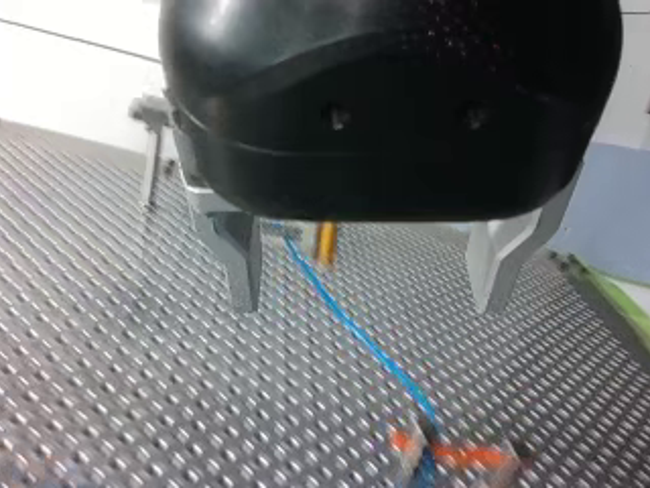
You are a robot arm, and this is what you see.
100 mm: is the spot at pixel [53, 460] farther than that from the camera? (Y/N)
Y

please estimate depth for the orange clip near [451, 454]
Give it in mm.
422 mm

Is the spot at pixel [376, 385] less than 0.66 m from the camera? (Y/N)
Y

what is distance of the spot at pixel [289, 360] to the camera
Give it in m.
0.468 m

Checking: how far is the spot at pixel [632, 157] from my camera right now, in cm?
129.1 cm

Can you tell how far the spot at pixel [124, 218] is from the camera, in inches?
23.8 in

